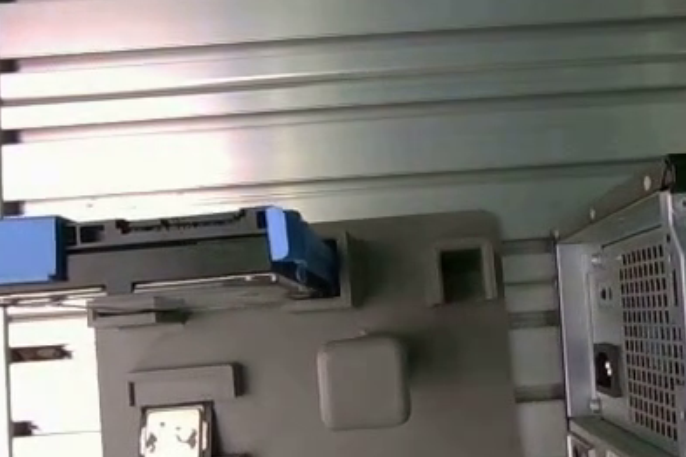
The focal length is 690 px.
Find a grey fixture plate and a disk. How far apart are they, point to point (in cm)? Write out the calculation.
Grey fixture plate: pixel (386, 424), depth: about 22.5 cm
Disk: pixel (126, 253), depth: about 21.5 cm
Difference in the image plane: about 9.8 cm
Depth difference = 22.5 - 21.5 = 1.0 cm
Total distance = sqrt(difference in the image plane^2 + depth difference^2) = sqrt(9.8^2 + 1.0^2) = 9.9 cm
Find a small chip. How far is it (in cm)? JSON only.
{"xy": [175, 440], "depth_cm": 34.9}
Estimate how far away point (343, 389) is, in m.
0.224
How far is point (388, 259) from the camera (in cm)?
36.4
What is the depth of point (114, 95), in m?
0.375
